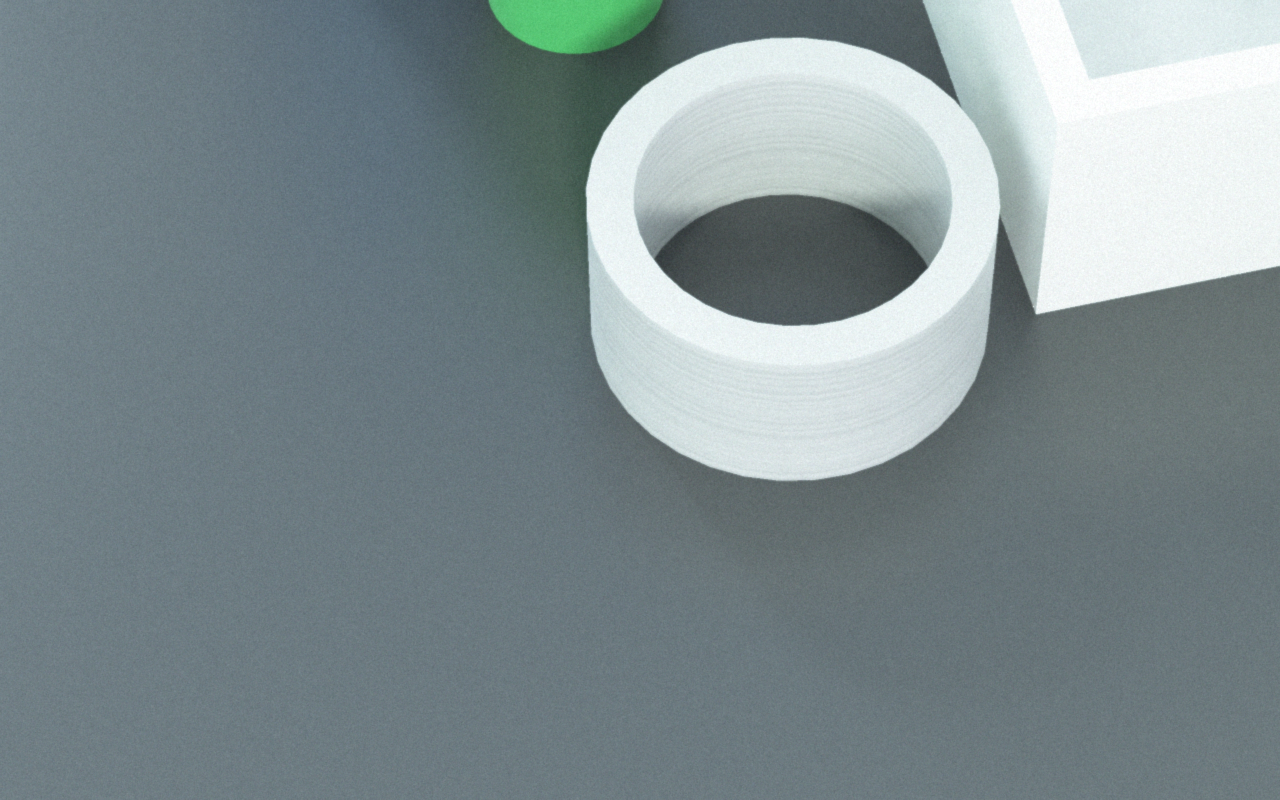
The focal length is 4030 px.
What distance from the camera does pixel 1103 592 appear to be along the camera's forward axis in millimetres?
951

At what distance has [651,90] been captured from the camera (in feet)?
3.21

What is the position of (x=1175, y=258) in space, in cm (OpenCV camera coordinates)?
(13.2, -3.5, 99.2)

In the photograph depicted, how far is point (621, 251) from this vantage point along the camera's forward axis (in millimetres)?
950

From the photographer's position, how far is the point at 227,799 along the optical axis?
92.2 cm

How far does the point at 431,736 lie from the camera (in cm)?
93.1

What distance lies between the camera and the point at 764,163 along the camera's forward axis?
1.01 meters

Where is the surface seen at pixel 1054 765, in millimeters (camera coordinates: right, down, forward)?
(95, 84, 924)

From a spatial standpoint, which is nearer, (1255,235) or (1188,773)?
(1188,773)

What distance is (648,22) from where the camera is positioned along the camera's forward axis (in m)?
1.05

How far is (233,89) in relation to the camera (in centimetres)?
104.1

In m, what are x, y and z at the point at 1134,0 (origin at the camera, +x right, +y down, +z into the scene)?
(0.129, -0.104, 1.051)

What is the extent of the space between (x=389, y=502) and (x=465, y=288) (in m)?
0.07

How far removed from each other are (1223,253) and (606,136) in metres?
0.16

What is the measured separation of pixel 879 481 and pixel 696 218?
0.09 m

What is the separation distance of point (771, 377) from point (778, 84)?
0.09 m

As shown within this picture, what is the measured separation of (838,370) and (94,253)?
7.91 inches

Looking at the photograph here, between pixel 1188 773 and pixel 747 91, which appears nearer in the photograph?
pixel 1188 773

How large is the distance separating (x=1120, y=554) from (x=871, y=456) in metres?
0.06

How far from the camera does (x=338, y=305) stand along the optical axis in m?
1.00
